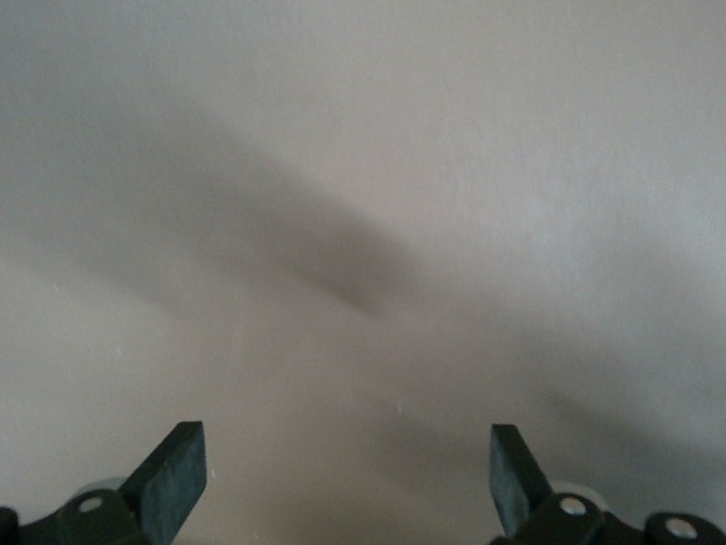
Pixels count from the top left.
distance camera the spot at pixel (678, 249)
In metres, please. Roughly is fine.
0.23 metres.
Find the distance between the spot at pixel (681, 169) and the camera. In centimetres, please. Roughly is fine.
21 centimetres.
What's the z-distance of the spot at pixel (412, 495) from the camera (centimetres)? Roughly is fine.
27 centimetres.
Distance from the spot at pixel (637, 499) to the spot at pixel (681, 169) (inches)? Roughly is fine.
7 inches.
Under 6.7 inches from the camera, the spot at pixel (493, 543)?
Yep.
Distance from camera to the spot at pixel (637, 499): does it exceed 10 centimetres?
Yep.
